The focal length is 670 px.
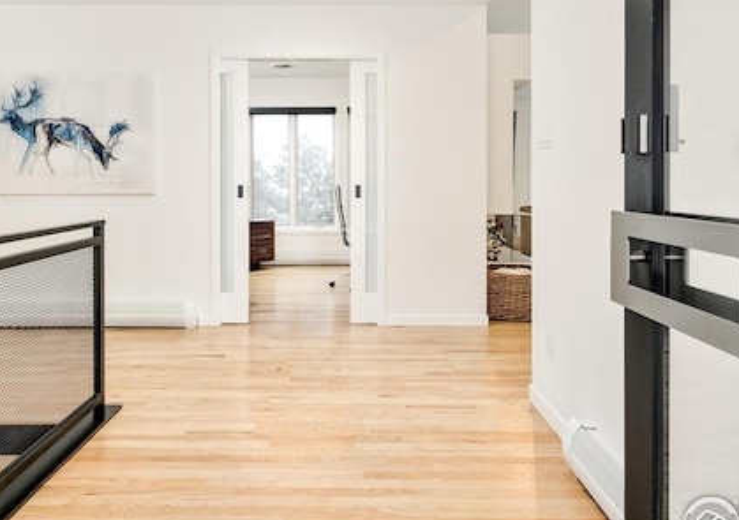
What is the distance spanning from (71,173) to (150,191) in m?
0.60

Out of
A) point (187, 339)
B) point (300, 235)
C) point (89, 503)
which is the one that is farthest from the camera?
point (300, 235)

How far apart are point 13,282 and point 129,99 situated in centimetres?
288

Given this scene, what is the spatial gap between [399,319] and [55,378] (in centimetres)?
283

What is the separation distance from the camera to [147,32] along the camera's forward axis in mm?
4762

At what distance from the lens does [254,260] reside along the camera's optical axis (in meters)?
8.68

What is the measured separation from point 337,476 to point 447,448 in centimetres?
50

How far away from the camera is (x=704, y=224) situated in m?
0.88

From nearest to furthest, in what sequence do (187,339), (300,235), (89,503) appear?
(89,503), (187,339), (300,235)

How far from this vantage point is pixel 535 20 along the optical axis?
3093 mm

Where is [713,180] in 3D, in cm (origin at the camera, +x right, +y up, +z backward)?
(48, 11, -95)

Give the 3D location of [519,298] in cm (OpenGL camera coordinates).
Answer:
(113, -29, -517)

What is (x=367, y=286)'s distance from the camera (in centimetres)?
517

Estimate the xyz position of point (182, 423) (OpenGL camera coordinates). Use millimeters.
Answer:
(-812, -705, -2906)

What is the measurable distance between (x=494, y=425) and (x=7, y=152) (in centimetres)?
396

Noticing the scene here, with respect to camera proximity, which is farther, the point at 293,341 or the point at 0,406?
the point at 293,341

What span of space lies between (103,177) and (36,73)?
2.97ft

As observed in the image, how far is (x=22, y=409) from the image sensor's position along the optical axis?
2.32m

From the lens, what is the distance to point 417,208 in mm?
4995

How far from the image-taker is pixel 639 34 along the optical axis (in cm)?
109

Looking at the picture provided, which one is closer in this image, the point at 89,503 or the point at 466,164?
the point at 89,503

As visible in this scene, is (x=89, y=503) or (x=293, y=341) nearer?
(x=89, y=503)

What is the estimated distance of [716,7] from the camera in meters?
0.92
